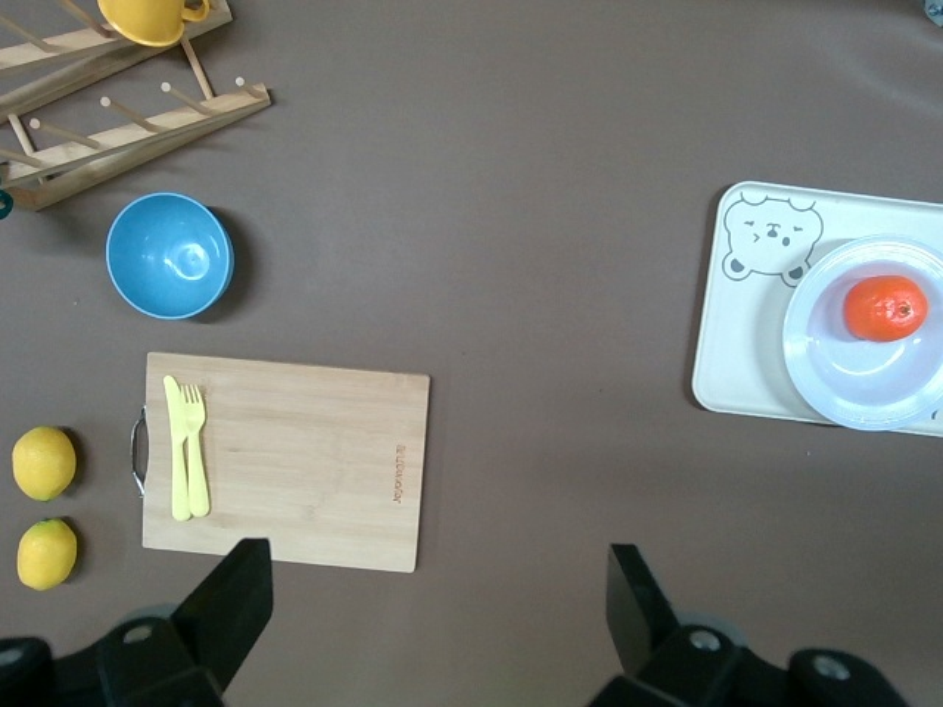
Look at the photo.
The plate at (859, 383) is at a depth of 669mm.
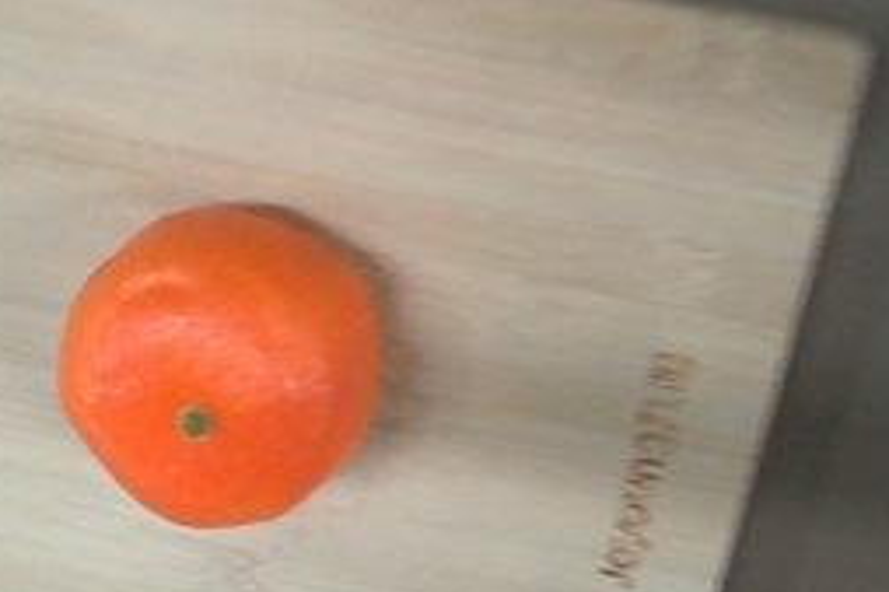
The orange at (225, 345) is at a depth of 302mm.
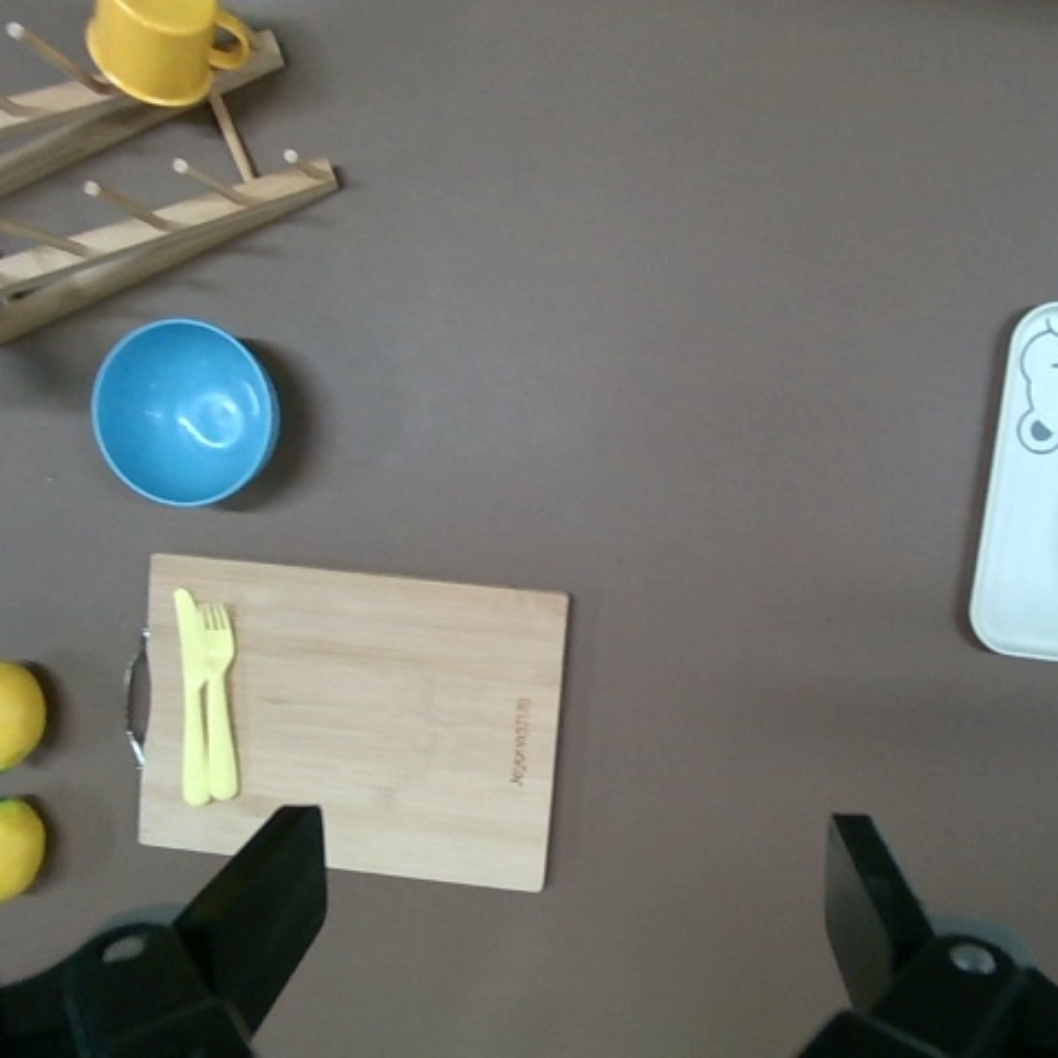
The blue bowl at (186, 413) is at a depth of 652mm.
